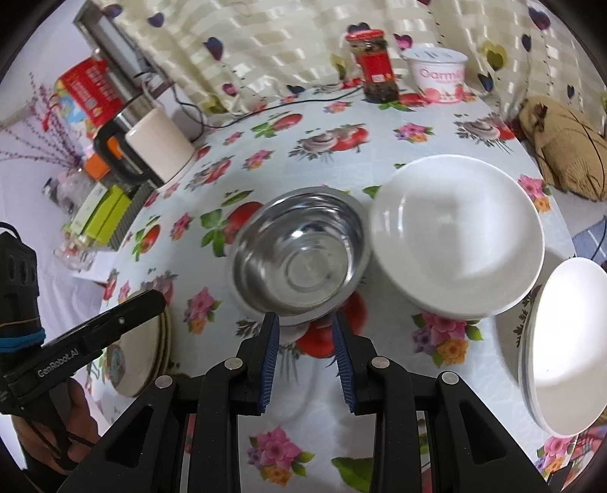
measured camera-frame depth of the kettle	0.393m.
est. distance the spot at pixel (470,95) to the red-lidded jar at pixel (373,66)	0.191m.
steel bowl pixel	(300,254)
